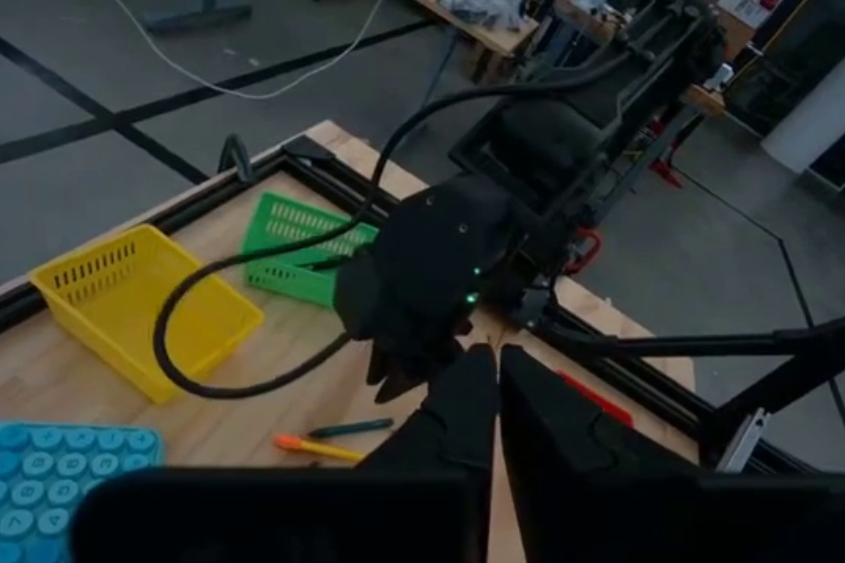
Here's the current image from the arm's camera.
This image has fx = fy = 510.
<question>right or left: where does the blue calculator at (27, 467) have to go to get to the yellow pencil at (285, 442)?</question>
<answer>Right</answer>
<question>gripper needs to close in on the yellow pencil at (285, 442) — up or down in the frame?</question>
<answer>Down</answer>
